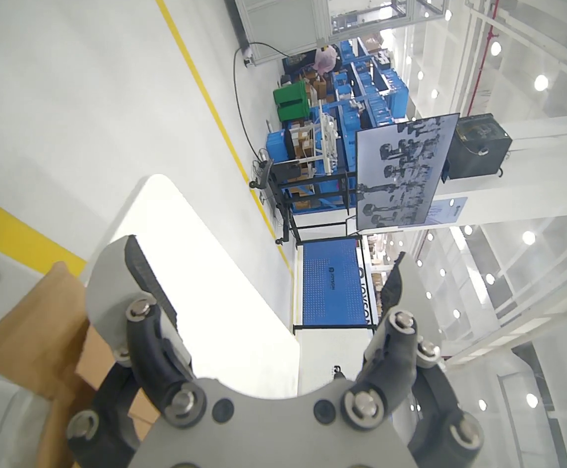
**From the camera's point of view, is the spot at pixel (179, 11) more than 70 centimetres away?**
Yep

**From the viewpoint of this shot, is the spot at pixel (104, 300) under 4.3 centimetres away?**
Nope

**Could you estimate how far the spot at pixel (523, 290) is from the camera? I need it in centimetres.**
415.1 centimetres

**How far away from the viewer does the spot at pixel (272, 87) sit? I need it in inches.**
152.1 inches

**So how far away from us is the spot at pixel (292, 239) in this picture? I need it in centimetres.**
421.7 centimetres

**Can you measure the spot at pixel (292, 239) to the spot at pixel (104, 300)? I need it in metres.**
4.144 metres

